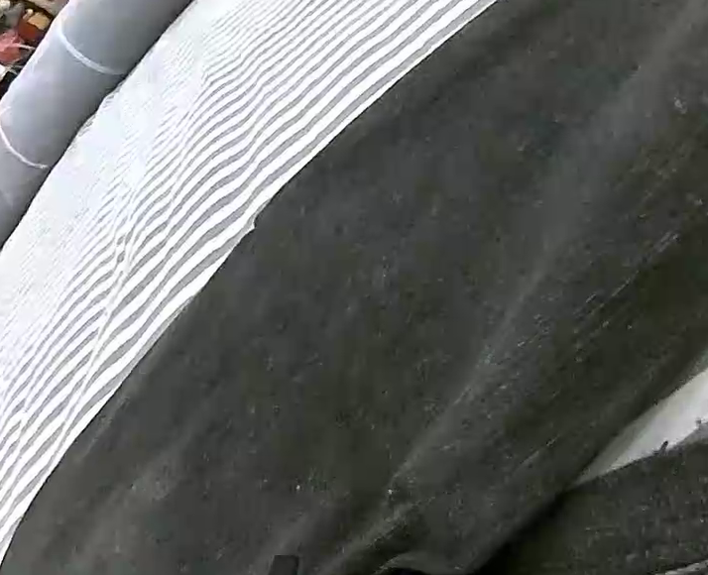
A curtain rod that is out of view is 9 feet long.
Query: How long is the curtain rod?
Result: 9 feet
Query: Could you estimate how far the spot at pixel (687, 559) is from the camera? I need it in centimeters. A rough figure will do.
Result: 9cm
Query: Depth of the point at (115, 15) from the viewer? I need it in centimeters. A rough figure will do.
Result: 77cm
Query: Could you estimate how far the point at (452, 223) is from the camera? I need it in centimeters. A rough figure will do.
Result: 16cm
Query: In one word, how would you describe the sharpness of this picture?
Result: Blurry
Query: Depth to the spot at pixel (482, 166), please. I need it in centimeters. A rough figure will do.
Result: 17cm
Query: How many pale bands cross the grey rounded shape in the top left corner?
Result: Two
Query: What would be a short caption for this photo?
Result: Dark cloth on striped fabric
